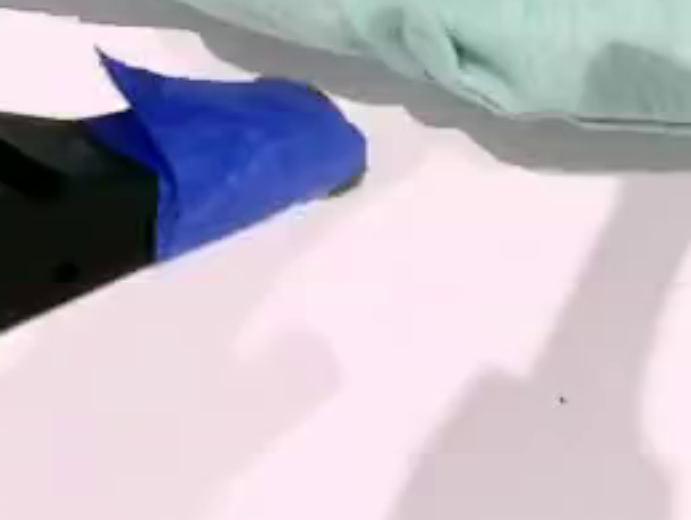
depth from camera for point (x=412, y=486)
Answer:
The depth is 16.2 cm.
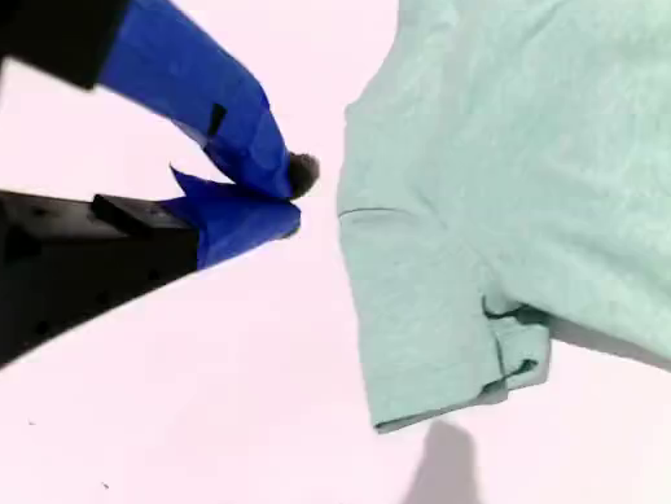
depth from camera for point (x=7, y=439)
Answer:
The depth is 32.4 cm.
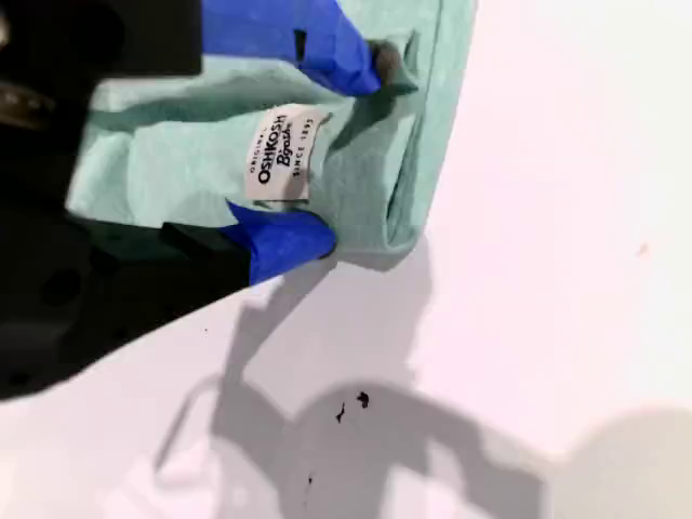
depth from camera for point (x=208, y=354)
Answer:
The depth is 13.2 cm.
